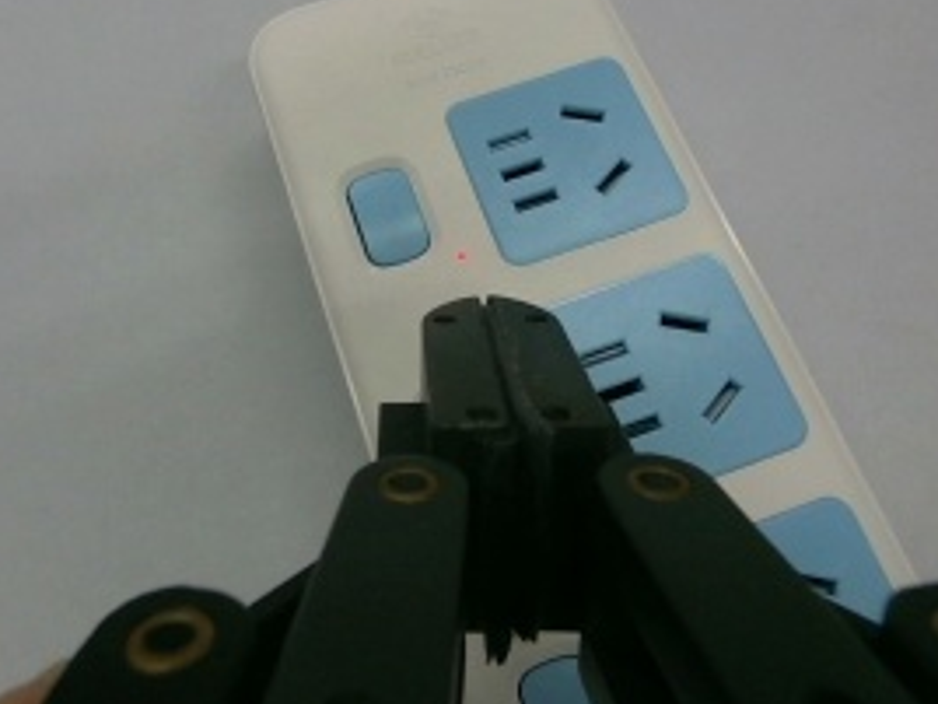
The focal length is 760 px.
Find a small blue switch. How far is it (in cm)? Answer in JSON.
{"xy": [383, 211], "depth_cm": 13.4}
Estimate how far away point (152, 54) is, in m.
0.185
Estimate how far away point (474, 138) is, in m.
0.138
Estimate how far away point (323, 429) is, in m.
0.151
